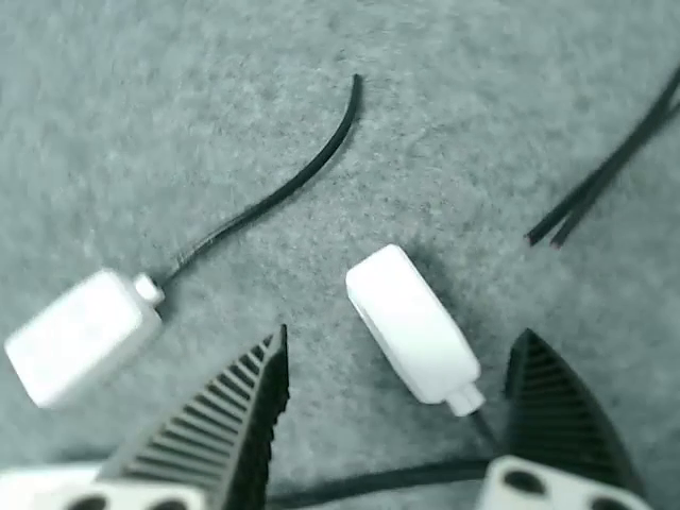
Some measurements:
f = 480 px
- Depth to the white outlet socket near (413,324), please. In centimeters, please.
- Its depth is about 15.2 cm.
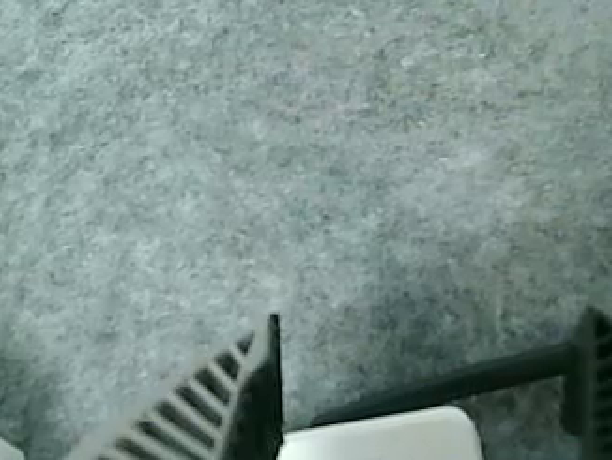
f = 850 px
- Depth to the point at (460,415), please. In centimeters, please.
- Its depth is about 14.5 cm.
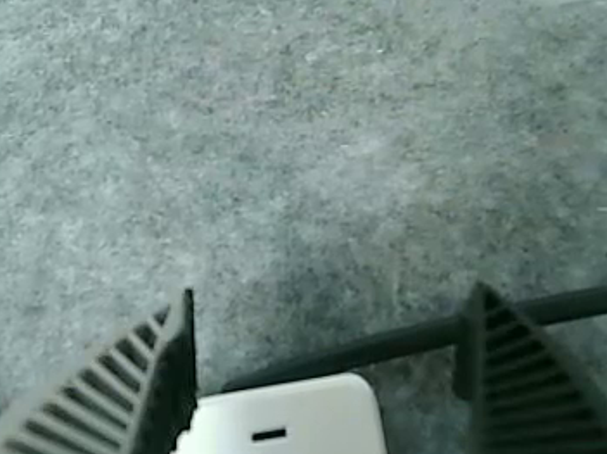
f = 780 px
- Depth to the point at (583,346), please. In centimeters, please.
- Its depth is about 16.4 cm.
